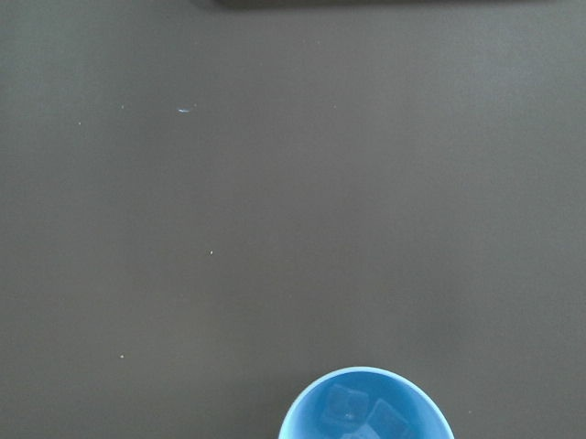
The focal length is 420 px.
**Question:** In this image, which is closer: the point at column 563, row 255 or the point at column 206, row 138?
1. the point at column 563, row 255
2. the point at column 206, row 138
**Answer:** 1

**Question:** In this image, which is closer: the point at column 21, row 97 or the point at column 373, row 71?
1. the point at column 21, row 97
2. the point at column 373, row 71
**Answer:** 2

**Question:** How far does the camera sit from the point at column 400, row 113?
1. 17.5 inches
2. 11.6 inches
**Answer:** 2

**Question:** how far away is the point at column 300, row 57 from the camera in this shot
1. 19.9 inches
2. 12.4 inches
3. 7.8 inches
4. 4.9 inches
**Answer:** 2

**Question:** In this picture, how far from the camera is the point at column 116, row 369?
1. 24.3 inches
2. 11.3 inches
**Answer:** 2

